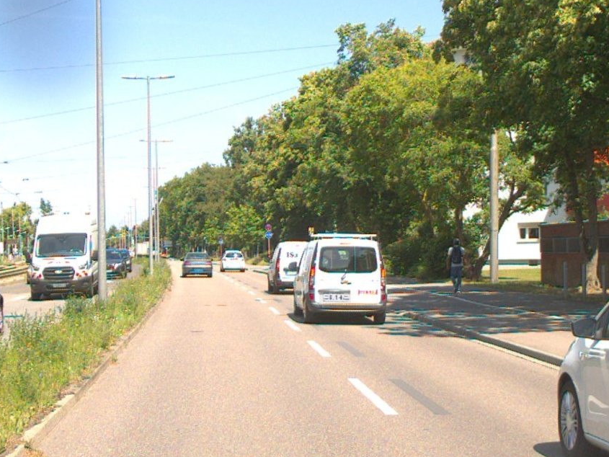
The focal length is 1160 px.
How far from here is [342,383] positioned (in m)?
13.7

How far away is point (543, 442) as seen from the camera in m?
9.50

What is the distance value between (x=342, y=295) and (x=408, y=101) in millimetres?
24501

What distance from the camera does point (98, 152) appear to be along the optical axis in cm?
2315

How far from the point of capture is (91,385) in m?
12.6

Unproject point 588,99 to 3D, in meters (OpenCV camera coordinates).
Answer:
(6.52, -2.83, 27.19)

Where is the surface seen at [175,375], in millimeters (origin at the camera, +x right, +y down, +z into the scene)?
(-1599, 1739, 14305)

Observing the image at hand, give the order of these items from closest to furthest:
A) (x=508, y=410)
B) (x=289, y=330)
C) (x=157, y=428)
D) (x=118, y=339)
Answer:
(x=157, y=428), (x=508, y=410), (x=118, y=339), (x=289, y=330)

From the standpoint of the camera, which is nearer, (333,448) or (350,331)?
(333,448)

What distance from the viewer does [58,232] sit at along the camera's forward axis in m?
39.1

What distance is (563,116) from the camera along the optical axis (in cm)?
2764

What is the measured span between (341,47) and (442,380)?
52550 millimetres

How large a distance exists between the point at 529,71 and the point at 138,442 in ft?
56.4

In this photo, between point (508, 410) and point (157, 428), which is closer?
point (157, 428)

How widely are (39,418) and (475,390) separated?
5397 mm

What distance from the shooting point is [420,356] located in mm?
17365

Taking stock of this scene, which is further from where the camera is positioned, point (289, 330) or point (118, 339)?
point (289, 330)

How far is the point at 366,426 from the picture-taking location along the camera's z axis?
10431mm

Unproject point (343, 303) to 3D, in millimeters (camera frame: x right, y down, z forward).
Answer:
(801, 1478, 24051)

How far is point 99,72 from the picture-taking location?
23171 mm

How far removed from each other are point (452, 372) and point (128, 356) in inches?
193

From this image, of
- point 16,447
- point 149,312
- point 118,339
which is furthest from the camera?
point 149,312

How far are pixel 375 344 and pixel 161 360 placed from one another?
4569mm
